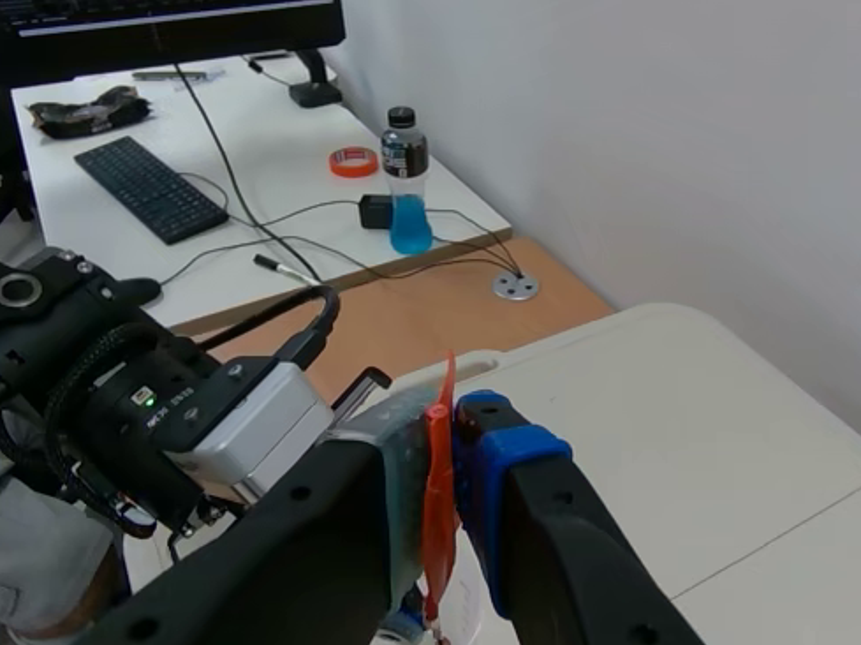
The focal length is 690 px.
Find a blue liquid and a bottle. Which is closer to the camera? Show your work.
Blue liquid: at (412, 238), depth ~ 112.0 cm
Bottle: at (405, 145), depth ~ 99.7 cm
Comparison: 99.7 < 112.0
Closer: bottle
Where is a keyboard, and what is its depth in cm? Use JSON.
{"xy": [143, 184], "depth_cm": 122.7}
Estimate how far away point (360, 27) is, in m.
1.454
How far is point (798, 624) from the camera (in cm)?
46.3
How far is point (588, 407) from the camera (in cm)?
59.7
